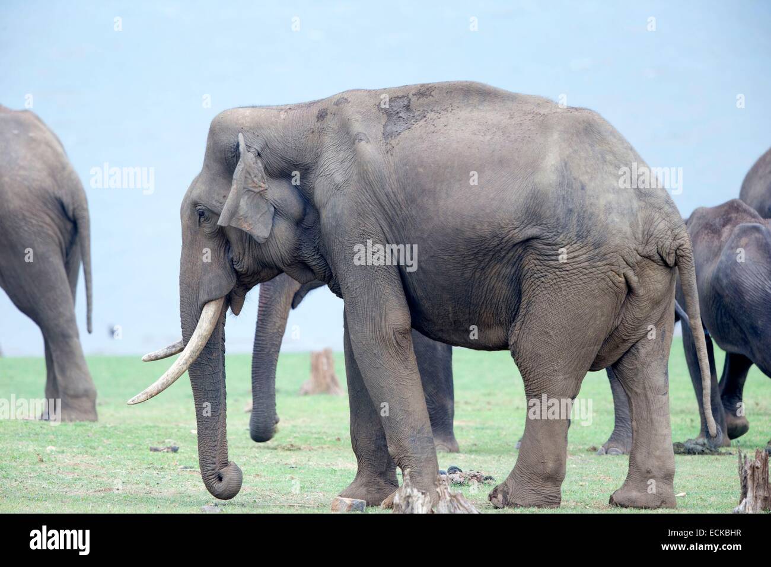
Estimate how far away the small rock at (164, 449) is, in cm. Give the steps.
Edge pixels: (148, 449), (179, 449)
Real span ≈ 27.2 cm
Apparent span = 179 - 148 = 31 px
Focal length ≈ 1190 px
Depth = focal length · real span / apparent span = 1190 · 27.2 / 31 = 1044.1 cm
